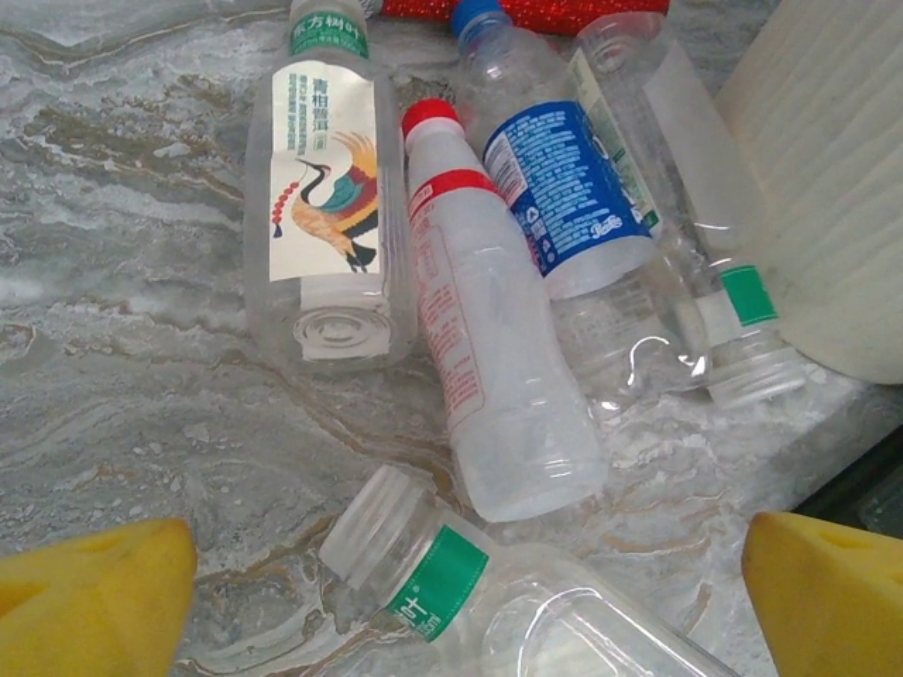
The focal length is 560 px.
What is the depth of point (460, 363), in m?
0.209
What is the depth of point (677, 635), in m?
0.183
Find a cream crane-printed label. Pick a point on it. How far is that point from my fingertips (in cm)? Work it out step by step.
Where the fingertips would meet: at (466, 547), depth ≈ 9.3 cm
Cream crane-printed label: at (325, 186), depth ≈ 20.7 cm
Ahead = object depth − fingertip depth = 20.7 − 9.3 = 11.4 cm
Right of the fingertips ≈ -5.1 cm
Down from the fingertips ≈ -9.2 cm
Straight-line distance = √(ahead² + right² + down²) = √(11.4² + (-5.1)² + (-9.2)²) = 15.5 cm
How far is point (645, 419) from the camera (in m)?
0.265
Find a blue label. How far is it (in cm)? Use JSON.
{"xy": [550, 168], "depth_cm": 24.5}
